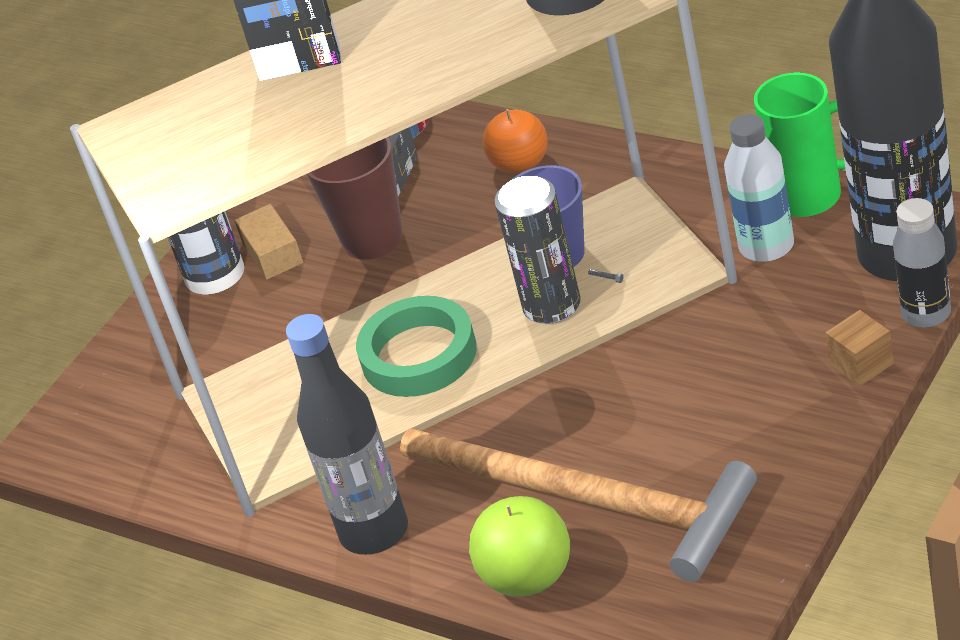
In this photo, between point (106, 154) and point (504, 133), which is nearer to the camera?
point (106, 154)

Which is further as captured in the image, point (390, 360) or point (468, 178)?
point (468, 178)

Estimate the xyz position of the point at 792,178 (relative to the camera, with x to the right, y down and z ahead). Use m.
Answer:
(0.280, -0.127, 2.199)

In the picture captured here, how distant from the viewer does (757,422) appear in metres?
2.048

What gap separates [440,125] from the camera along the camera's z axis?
2440mm

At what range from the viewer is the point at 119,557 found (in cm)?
309.2

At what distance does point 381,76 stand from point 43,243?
1.721 meters

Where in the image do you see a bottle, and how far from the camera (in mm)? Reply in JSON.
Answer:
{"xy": [757, 192], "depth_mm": 2140}

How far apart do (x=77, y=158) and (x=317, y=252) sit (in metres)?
1.497

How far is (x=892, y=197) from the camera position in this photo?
2.075m

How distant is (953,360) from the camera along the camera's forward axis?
10.004 ft

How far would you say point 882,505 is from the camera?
2897 mm

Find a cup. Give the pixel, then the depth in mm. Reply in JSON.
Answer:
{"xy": [362, 200], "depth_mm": 2250}

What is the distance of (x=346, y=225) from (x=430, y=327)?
0.463 ft

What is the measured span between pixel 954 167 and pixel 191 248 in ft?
4.547

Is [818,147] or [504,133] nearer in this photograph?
[818,147]

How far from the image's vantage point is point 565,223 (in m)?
2.184

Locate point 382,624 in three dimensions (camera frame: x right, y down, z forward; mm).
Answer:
(-116, 362, 2919)

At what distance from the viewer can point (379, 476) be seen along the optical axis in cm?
198.2
